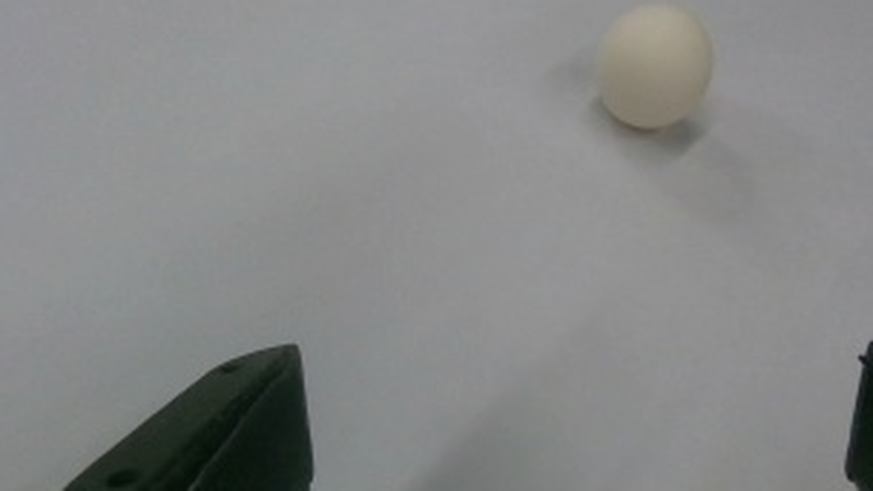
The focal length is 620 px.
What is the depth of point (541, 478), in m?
0.149
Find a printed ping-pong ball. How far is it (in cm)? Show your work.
Location: (653, 55)
Opposite edges: (598, 66), (710, 66)
Span in pixels = 710 − 598 = 112 px
Physical span ≈ 3.6 cm
Distance = focal length × physical span ÷ span in pixels = 620 × 3.6 ÷ 112 = 19.9 cm
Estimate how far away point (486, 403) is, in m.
0.158
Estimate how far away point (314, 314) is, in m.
0.164
